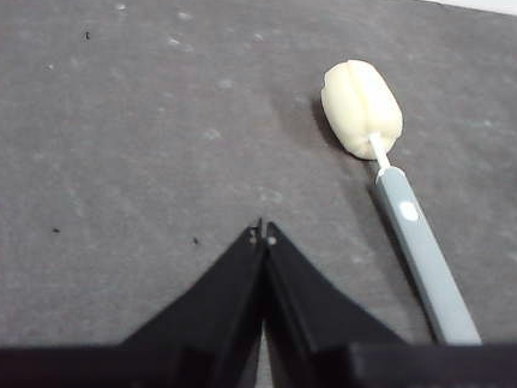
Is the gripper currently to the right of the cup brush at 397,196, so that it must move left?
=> No
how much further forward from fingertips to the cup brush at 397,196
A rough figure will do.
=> 19 cm
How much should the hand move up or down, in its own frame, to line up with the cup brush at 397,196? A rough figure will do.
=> 9 cm down
